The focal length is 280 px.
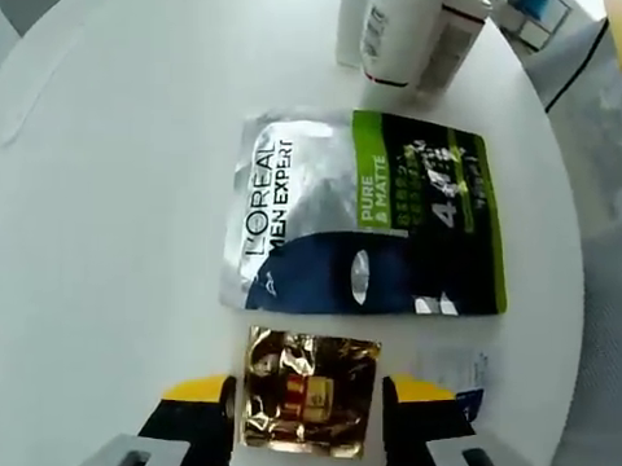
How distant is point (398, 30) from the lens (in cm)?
9.3

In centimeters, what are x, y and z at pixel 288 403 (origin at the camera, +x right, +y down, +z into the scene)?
(-1.0, 8.1, 11.2)

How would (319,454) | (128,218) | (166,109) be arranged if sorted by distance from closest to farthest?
(319,454)
(128,218)
(166,109)

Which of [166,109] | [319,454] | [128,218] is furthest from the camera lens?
[166,109]

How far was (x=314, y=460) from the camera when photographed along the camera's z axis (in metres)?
0.10

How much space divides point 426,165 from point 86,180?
0.22 meters

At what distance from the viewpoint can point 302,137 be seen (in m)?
0.15

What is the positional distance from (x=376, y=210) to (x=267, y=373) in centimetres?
9.7

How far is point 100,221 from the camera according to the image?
5.22 inches

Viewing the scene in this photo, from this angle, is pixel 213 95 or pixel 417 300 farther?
pixel 213 95

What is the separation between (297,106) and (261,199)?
66mm

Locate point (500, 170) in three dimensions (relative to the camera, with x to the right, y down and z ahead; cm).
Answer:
(13.3, -4.6, 15.5)

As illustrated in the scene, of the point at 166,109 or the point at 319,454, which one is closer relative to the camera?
the point at 319,454

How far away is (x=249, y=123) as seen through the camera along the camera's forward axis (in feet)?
0.50

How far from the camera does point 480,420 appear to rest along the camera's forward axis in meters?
0.11

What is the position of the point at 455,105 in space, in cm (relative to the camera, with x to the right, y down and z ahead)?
(10.8, -9.6, 16.8)

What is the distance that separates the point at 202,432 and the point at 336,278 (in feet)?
0.29

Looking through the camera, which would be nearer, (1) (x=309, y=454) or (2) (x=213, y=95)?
(1) (x=309, y=454)

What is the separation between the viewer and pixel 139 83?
0.17 meters

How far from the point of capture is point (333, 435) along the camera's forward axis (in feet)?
0.35

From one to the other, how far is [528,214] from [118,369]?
27.7 centimetres

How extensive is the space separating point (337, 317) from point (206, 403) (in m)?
0.07

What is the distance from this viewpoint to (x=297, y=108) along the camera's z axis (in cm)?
15.7
